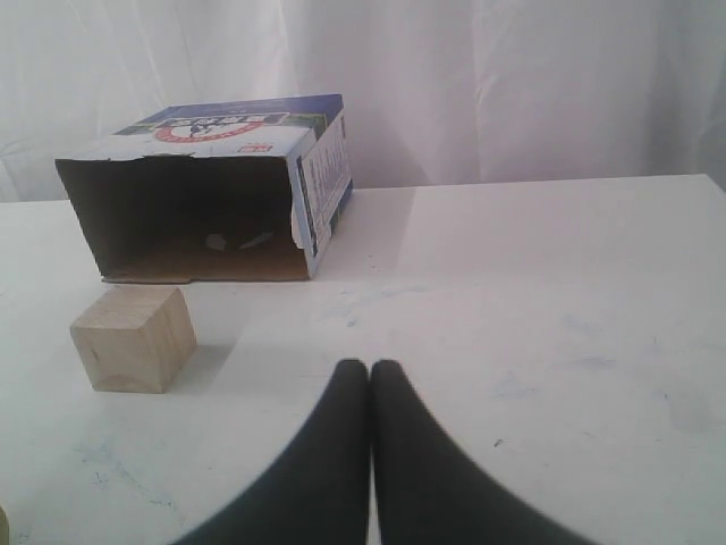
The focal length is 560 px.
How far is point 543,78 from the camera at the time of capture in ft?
2.072

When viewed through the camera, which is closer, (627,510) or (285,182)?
(627,510)

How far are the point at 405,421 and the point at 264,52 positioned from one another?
0.637 m

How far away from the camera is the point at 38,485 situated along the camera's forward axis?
0.331 meters

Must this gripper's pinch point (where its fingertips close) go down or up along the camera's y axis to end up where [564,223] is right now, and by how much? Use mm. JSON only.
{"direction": "up", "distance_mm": 61}

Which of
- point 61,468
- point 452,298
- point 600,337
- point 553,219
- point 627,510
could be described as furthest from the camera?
point 553,219

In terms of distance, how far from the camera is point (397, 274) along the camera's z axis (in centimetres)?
50.9

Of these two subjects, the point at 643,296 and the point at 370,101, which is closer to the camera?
the point at 643,296

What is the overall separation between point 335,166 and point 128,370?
0.298m

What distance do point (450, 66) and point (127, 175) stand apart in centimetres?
36.7

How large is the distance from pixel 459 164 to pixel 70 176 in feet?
1.404

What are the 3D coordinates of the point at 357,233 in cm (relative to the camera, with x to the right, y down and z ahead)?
(-0.4, -1.8, 59.2)

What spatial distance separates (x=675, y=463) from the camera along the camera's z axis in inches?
11.91

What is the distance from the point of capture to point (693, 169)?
0.660 metres

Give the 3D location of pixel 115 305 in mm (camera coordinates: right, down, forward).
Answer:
(-173, 39, 396)

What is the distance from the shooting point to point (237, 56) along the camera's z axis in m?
0.665

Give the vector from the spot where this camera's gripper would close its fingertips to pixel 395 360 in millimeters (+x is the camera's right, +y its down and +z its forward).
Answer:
(23, 46, 280)

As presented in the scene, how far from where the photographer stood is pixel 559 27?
0.603 meters

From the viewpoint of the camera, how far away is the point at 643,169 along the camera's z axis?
0.668 m

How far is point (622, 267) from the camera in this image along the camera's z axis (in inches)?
19.00

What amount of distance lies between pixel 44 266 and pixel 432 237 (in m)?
0.408

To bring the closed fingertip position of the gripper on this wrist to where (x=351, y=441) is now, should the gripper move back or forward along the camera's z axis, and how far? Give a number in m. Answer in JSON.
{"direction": "back", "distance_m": 0.036}

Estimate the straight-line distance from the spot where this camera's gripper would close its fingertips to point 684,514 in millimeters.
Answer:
241

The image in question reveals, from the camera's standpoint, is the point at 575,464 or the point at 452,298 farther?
the point at 452,298

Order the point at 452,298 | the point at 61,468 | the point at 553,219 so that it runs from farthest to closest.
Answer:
the point at 553,219, the point at 452,298, the point at 61,468

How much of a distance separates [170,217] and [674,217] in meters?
0.519

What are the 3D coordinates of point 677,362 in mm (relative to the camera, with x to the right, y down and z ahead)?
(208, 74, 372)
